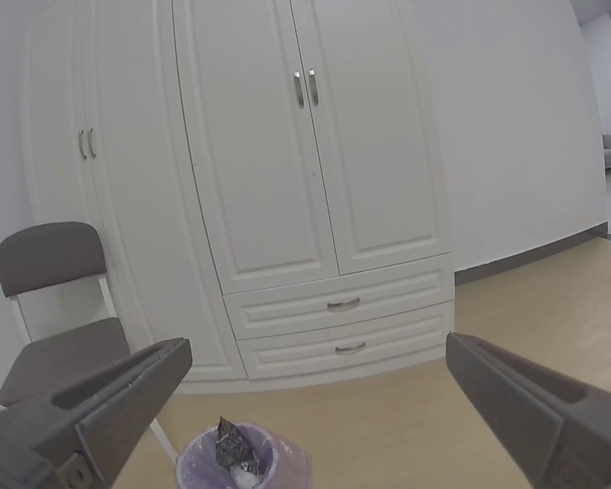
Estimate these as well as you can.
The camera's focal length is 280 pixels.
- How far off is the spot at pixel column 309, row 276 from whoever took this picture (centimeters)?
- 91.1 cm
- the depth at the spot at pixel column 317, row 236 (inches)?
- 34.5 in
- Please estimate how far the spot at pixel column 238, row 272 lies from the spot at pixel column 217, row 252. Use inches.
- 3.7 in
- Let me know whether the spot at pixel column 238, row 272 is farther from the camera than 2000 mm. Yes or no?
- No
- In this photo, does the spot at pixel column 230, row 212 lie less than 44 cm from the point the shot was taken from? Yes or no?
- No
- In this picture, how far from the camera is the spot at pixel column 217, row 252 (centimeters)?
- 89.3 cm
